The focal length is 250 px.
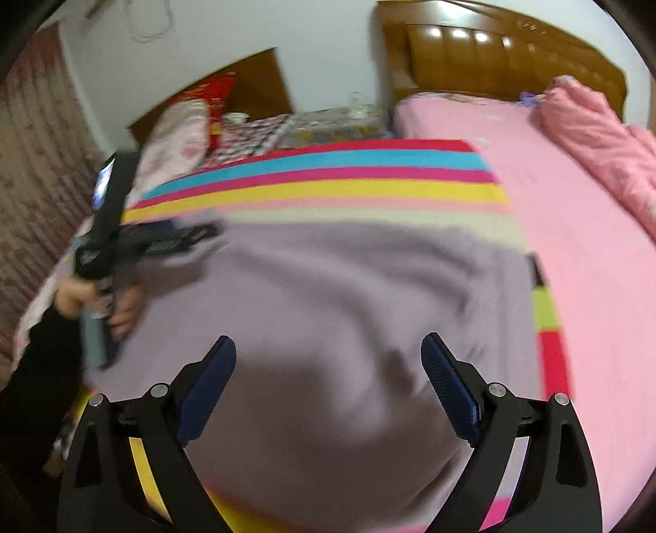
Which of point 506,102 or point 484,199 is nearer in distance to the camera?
point 484,199

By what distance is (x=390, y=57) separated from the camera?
922 millimetres

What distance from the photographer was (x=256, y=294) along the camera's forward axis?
0.20m

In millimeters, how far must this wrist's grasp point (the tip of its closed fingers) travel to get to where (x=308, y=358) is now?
37

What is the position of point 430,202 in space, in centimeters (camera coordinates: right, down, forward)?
(10.8, -7.5, 25.2)

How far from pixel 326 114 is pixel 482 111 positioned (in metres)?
0.82

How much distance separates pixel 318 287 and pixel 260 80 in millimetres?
1528

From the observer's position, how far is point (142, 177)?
3.696 feet

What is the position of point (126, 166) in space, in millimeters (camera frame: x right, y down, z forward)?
(-173, -90, 151)

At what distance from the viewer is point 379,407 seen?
0.13 meters

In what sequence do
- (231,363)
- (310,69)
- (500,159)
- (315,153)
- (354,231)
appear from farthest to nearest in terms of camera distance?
1. (310,69)
2. (500,159)
3. (315,153)
4. (354,231)
5. (231,363)

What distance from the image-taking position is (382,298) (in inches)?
6.78

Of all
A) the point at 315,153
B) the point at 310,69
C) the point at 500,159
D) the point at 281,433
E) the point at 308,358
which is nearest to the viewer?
the point at 281,433

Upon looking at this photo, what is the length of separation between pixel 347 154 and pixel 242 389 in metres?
0.35

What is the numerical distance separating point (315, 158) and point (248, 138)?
39.52 inches

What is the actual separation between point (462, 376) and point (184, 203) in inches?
18.24

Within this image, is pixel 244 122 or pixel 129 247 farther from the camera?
pixel 244 122

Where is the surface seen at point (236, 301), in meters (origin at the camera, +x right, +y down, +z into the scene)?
(-0.078, 0.025, 0.202)

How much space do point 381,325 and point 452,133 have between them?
0.69 metres

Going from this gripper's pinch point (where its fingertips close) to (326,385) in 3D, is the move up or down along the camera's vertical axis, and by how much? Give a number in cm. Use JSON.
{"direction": "down", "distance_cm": 3.2}

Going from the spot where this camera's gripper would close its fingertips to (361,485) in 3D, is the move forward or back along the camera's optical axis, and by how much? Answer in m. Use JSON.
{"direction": "back", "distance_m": 0.029}

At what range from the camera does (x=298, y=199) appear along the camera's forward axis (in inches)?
11.96

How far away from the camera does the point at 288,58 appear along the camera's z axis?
1043 mm

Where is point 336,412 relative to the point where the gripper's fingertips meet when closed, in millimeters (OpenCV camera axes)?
(3, 45, 3)

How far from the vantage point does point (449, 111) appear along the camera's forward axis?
728mm

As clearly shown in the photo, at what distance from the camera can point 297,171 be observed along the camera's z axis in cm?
35.5
